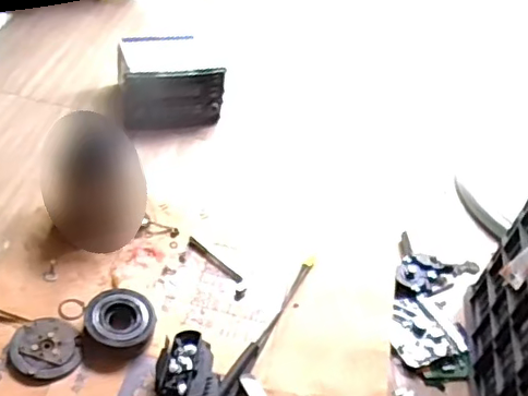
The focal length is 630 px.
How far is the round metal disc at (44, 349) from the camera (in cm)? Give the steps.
Opposite edges: (6, 352), (81, 352)
Real size ~ 11.0 cm
Size in pixels = 81 - 6 = 75 px
Depth = focal length * real size / size in pixels = 630 * 11.0 / 75 = 92.4 cm
